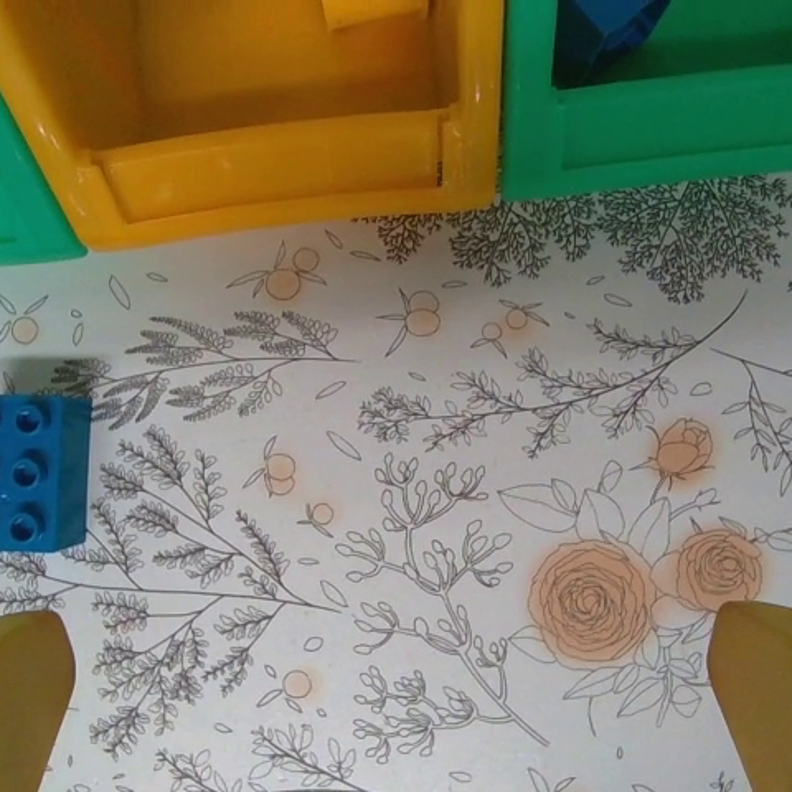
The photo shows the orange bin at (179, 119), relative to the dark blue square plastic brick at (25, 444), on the right.
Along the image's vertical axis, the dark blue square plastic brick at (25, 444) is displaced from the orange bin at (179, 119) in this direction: down.
